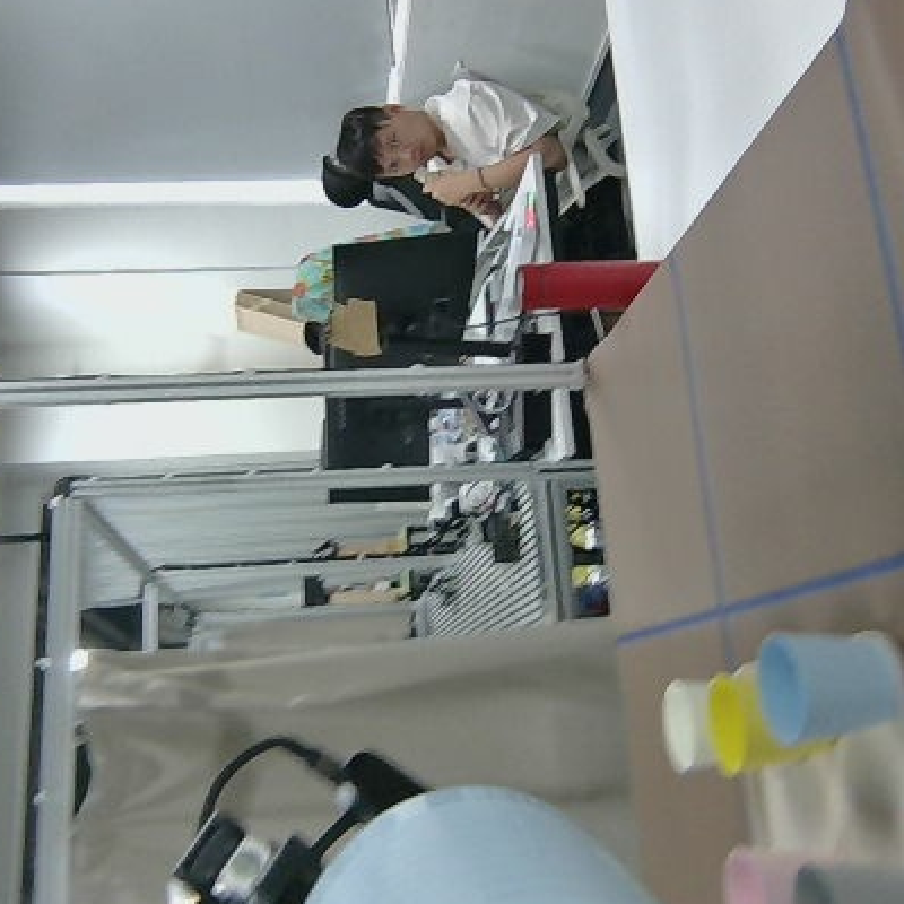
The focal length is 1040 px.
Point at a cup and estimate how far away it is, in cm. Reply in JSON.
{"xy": [830, 685], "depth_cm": 71.7}
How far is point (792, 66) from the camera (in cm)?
110.2
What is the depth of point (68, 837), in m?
1.84
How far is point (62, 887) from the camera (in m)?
1.81
